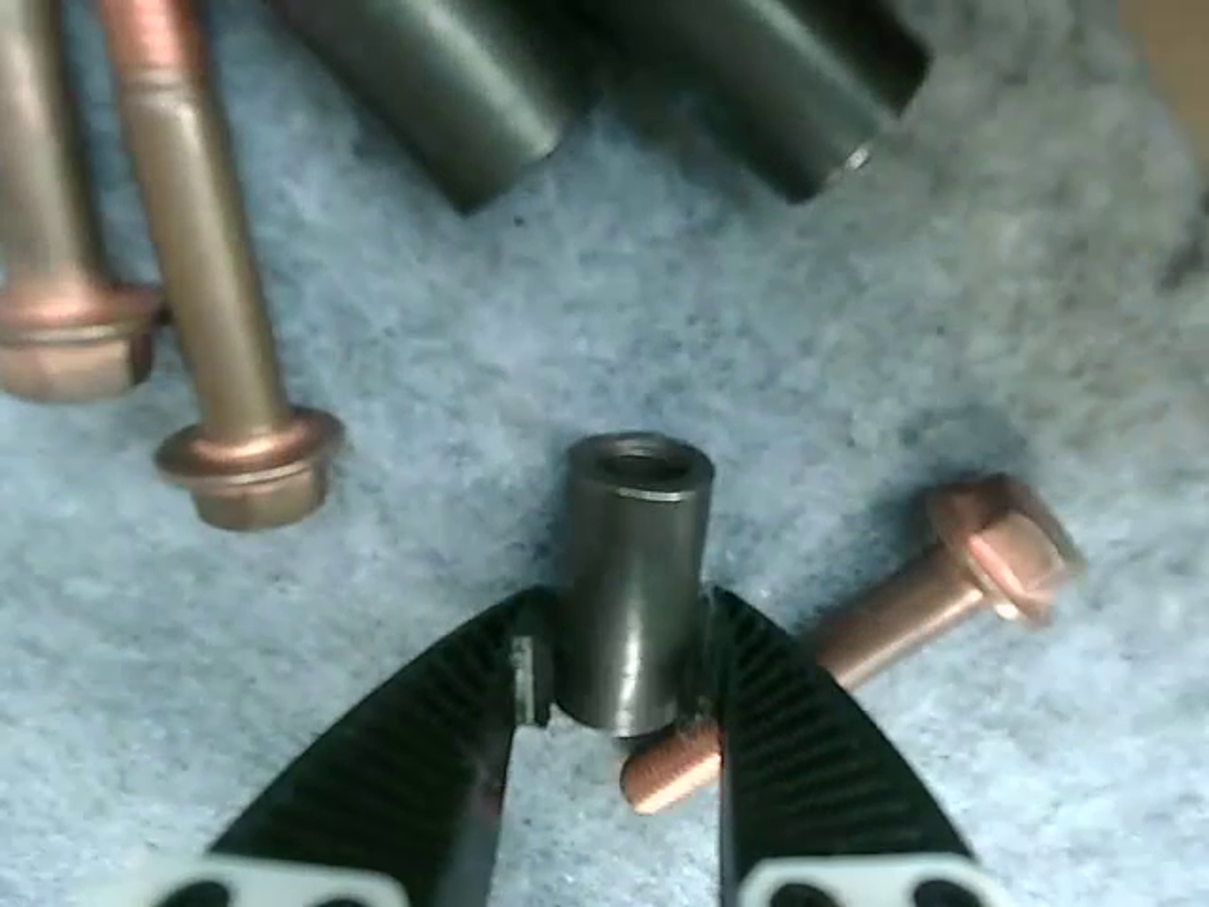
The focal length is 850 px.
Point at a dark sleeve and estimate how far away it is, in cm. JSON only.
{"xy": [635, 522], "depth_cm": 9.7}
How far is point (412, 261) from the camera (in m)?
0.096
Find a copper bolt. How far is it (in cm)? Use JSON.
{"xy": [926, 590], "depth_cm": 10.3}
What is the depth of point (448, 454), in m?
0.109
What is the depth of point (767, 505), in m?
0.111
